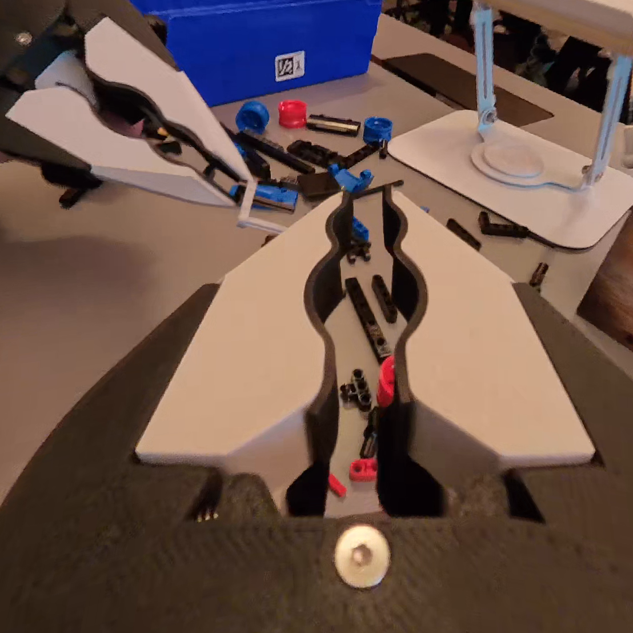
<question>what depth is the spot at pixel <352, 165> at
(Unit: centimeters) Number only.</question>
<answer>42.8</answer>
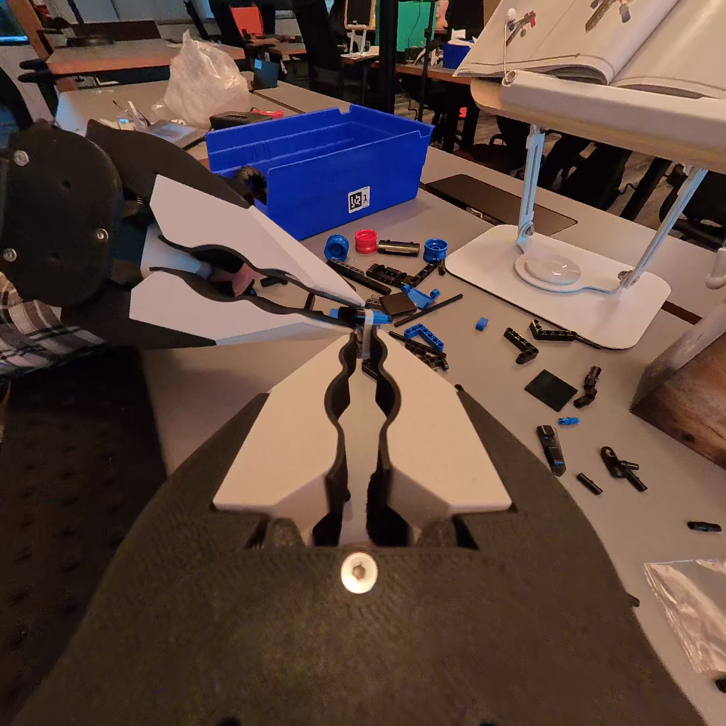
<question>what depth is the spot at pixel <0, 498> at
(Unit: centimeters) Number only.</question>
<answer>20.2</answer>
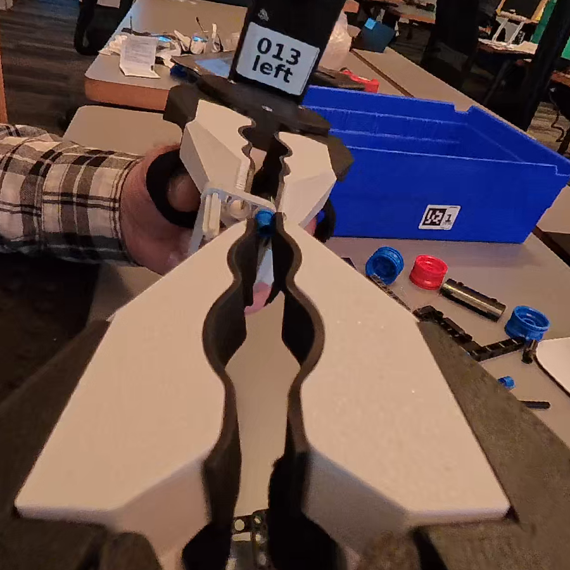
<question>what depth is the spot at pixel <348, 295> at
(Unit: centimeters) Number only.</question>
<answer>10.2</answer>
